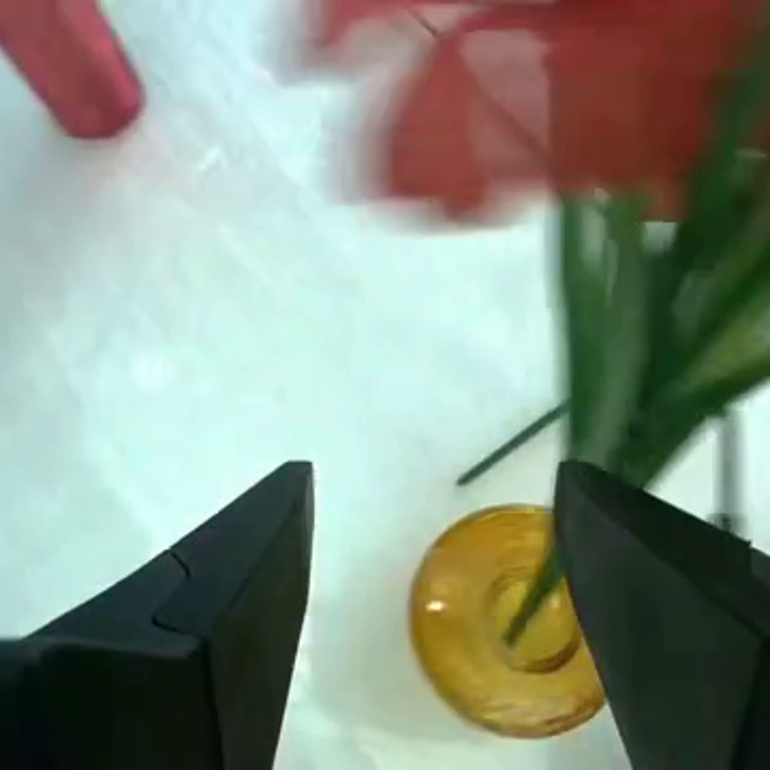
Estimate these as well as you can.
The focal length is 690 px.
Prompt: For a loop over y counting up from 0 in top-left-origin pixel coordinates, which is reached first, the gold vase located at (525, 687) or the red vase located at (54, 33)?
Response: the red vase

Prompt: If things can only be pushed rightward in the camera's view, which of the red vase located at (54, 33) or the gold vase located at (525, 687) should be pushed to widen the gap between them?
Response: the gold vase

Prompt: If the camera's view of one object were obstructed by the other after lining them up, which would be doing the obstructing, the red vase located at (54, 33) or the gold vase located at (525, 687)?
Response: the gold vase

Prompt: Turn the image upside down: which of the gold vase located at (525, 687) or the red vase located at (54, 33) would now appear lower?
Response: the red vase

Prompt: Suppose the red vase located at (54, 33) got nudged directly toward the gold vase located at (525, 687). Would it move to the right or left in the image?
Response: right

